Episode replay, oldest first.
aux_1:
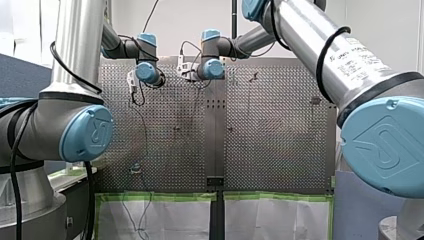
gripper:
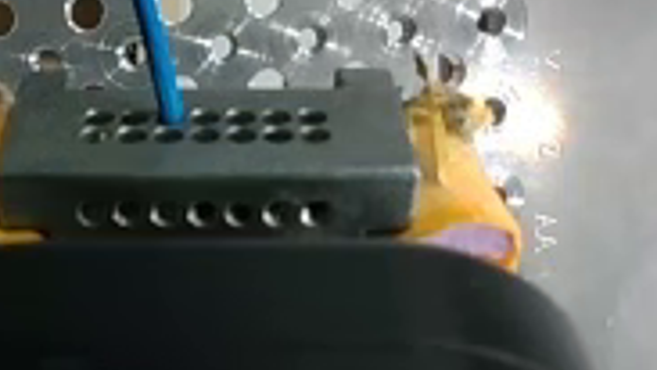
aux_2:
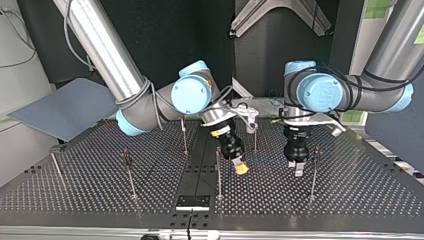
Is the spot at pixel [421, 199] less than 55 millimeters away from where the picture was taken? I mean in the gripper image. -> no
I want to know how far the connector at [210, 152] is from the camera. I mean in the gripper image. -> 121 millimeters
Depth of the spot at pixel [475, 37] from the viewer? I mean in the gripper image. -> 253 millimeters
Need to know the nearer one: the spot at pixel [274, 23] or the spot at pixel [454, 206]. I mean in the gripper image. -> the spot at pixel [454, 206]
